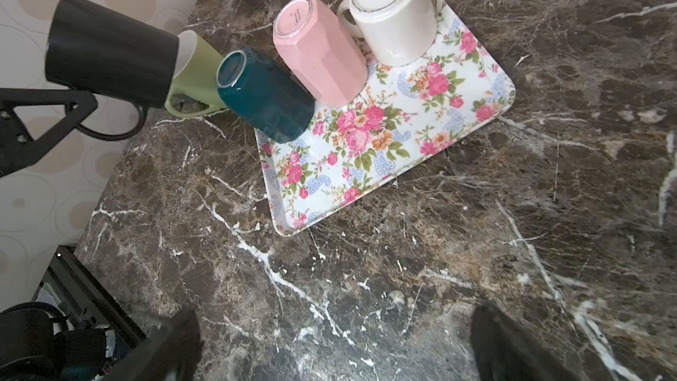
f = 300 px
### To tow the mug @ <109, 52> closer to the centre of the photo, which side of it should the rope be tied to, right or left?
right

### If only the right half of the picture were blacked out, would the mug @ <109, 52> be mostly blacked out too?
no

